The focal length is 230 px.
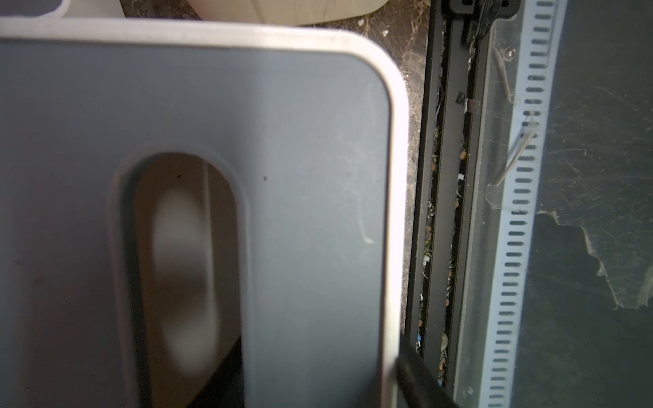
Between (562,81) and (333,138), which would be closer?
(333,138)

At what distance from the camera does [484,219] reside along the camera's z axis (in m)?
0.251

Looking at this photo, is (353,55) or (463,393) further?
(463,393)

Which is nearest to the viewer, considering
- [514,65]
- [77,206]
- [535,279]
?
[77,206]

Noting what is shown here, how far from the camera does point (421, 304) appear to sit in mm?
267

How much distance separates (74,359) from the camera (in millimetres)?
66

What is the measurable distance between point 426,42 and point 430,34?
0.034ft

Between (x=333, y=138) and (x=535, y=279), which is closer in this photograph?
(x=333, y=138)

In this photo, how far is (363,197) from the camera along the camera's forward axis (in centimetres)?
6.6

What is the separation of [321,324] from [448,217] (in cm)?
23.2

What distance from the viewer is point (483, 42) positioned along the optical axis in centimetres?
23.2

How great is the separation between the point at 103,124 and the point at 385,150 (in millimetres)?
73

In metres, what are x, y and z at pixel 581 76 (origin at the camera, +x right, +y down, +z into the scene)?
(0.268, -0.117, 0.235)

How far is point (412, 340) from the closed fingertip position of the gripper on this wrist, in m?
0.229

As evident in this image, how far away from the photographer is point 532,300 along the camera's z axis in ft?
0.855

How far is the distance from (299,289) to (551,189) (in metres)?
0.315

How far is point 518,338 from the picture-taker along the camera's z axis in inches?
10.45

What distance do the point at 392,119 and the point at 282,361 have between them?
74mm

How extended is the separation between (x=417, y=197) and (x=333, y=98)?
0.715 ft

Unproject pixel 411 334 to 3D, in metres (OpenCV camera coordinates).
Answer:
(0.105, 0.149, 0.266)

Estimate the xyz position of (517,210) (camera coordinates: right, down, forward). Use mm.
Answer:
(215, 13, 250)

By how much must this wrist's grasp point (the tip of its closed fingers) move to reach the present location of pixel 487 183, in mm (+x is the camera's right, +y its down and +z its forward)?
(180, -65, 151)

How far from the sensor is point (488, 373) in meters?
0.270

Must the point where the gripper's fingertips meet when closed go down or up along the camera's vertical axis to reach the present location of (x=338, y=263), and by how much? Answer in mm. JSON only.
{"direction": "up", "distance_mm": 32}

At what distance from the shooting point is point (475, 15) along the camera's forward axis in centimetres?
22.6

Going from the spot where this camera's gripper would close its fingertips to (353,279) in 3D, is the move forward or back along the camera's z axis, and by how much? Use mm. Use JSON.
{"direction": "back", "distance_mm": 26}

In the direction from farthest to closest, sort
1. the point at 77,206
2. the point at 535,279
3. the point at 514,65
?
the point at 535,279 > the point at 514,65 > the point at 77,206
